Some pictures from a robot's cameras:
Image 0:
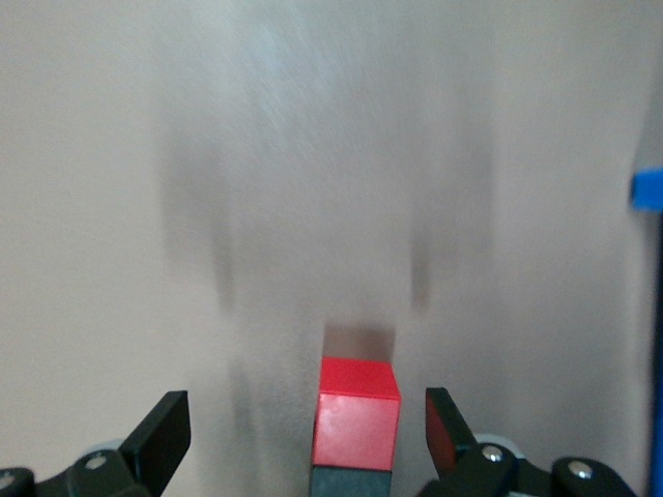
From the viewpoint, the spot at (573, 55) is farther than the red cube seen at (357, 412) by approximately 3 cm.
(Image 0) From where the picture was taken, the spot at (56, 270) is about 20 cm away.
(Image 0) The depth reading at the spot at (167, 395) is 14 cm.
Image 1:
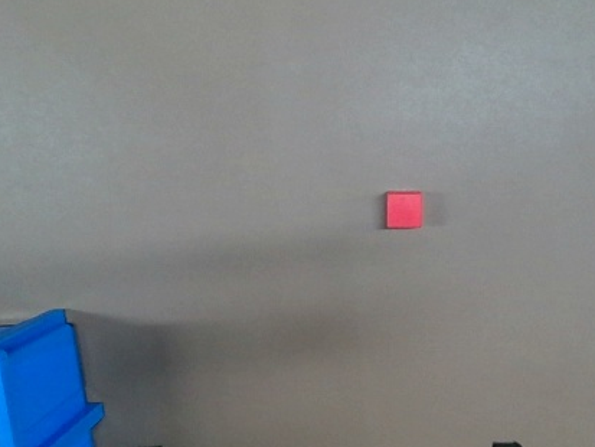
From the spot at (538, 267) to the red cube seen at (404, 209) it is 16 cm.
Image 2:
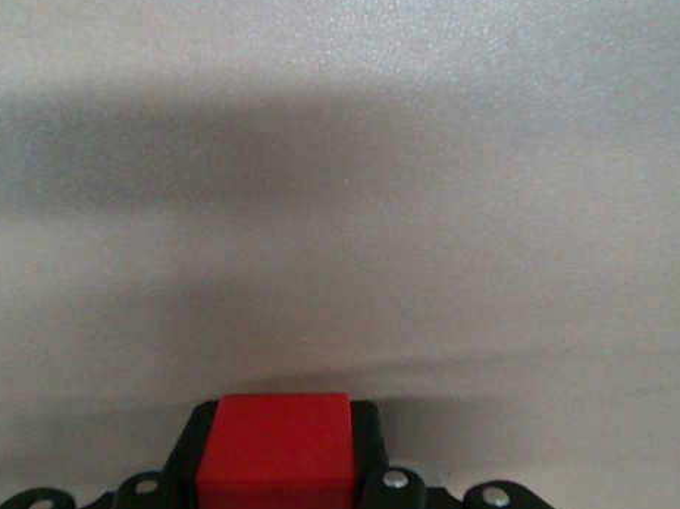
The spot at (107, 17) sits 12 cm from the camera.
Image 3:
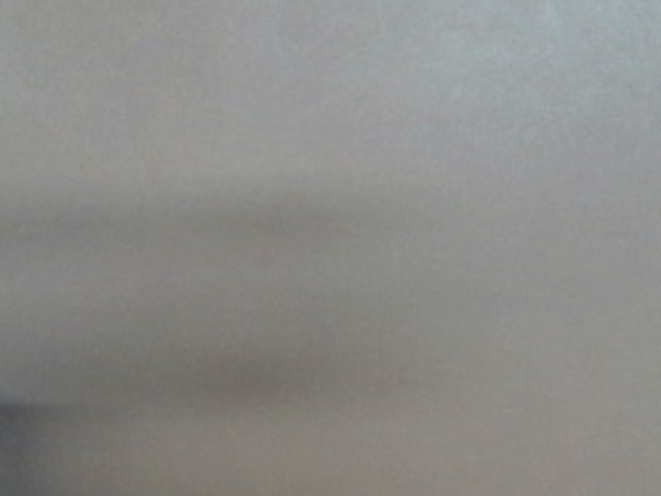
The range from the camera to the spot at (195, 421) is 59 cm.
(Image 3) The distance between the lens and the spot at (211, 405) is 59 cm.
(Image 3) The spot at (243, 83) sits 55 cm from the camera.
